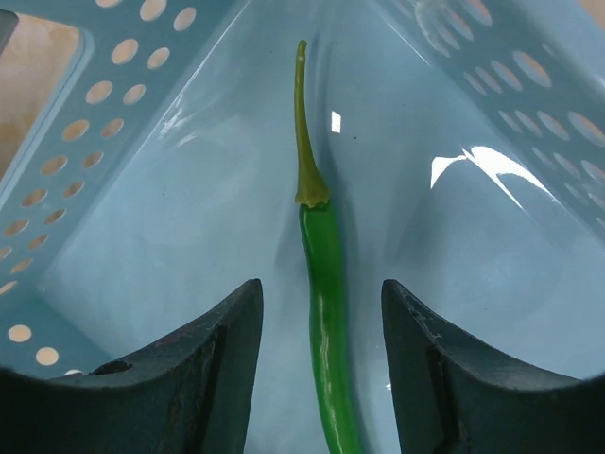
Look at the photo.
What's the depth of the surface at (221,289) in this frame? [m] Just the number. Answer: 0.181
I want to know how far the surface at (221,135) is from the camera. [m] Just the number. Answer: 0.161
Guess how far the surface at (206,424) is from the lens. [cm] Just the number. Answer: 8.1
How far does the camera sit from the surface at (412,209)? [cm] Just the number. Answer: 15.2
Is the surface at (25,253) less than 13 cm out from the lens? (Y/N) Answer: N
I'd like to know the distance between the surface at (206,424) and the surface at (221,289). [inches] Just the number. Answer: 4.0
